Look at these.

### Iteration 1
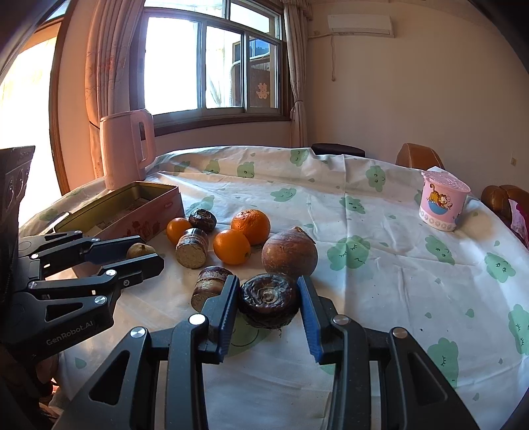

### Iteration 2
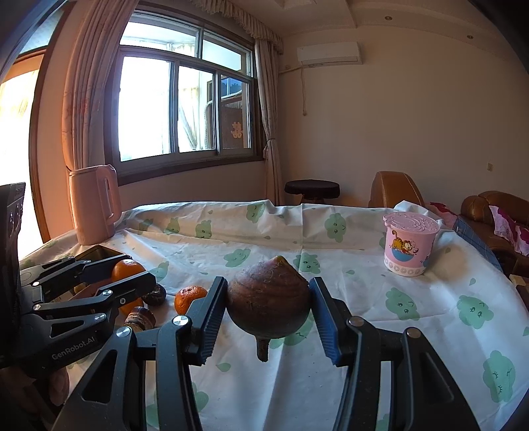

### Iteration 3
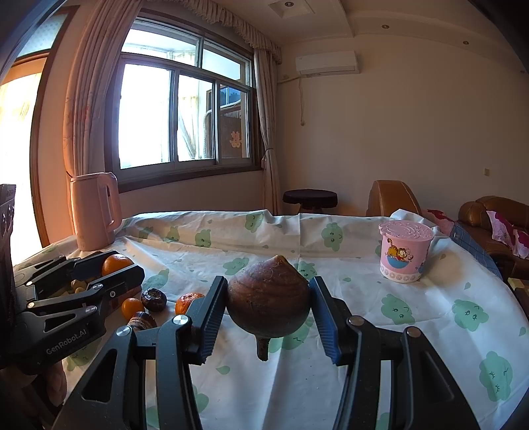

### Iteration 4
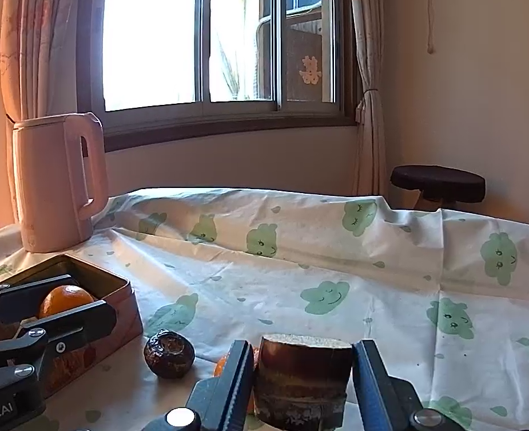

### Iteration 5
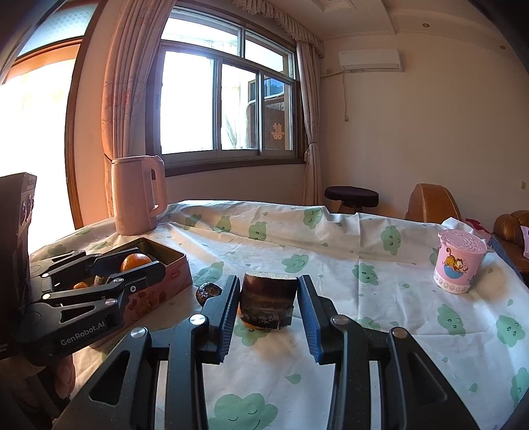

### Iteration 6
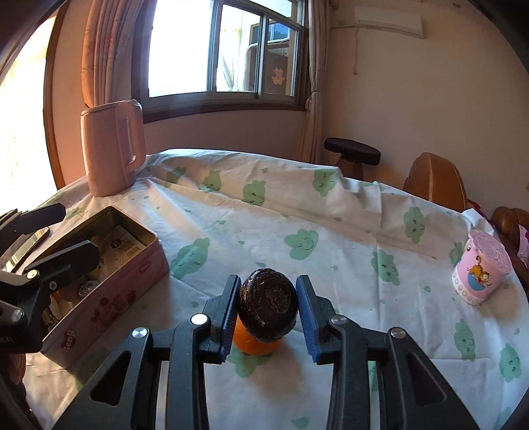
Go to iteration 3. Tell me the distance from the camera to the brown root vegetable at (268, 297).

~9.3 cm

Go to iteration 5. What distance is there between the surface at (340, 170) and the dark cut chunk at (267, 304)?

~257.5 cm

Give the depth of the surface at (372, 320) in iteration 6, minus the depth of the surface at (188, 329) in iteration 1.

10.5 cm

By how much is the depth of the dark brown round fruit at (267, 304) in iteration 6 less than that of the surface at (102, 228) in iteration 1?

16.9 cm

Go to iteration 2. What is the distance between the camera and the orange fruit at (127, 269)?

~14.2 cm

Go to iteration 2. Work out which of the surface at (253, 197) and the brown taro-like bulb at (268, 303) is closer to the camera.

The brown taro-like bulb at (268, 303)

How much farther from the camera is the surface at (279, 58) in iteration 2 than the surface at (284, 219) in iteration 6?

173.8 cm

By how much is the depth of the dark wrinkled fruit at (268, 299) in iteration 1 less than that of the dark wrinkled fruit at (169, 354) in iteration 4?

12.4 cm

